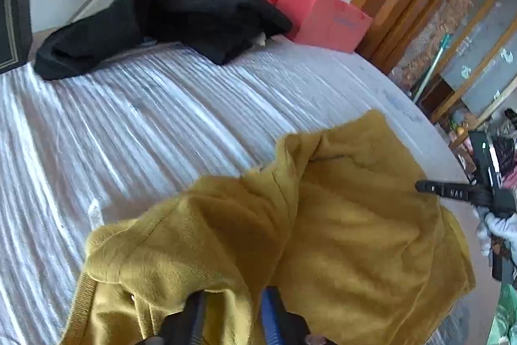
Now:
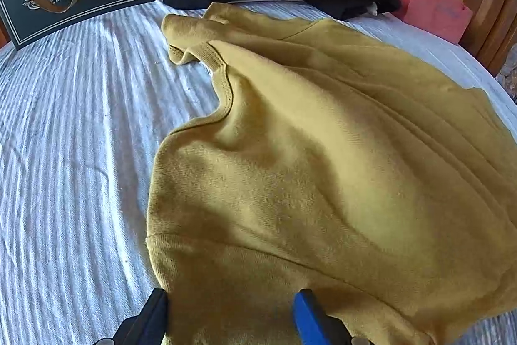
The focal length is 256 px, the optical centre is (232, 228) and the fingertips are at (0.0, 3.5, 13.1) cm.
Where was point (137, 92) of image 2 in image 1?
[15, 235]
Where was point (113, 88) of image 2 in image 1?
out of view
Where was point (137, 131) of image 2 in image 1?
[29, 291]
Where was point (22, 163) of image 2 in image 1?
out of view
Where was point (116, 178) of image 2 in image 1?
out of view
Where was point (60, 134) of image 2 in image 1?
out of view
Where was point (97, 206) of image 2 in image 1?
out of view
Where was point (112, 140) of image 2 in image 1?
[10, 304]
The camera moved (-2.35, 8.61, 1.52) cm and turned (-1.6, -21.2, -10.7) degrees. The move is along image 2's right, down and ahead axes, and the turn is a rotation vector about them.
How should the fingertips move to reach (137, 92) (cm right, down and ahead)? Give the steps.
Same point in image 1: (15, 235)
Lens distortion: too large to triangulate
Depth ≈ 17.8 cm
Right of the camera ≈ -7.8 cm
Down from the camera ≈ -11.1 cm
From the fingertips = (right, down, depth) - fingertips = (-7.8, -11.1, 17.8) - (0.0, 3.5, 13.1) = (-7.8, -14.6, 4.7) cm
Would closing now pinch that exact spot? no
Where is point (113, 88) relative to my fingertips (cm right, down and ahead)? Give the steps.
Same point in image 1: out of view, so can't triangulate
Depth ≈ 18.1 cm
Right of the camera ≈ -10.3 cm
Down from the camera ≈ -12.1 cm
From the fingertips = (right, down, depth) - fingertips = (-10.3, -12.1, 18.1) - (0.0, 3.5, 13.1) = (-10.3, -15.6, 5.0) cm
Would closing now pinch that exact spot? no
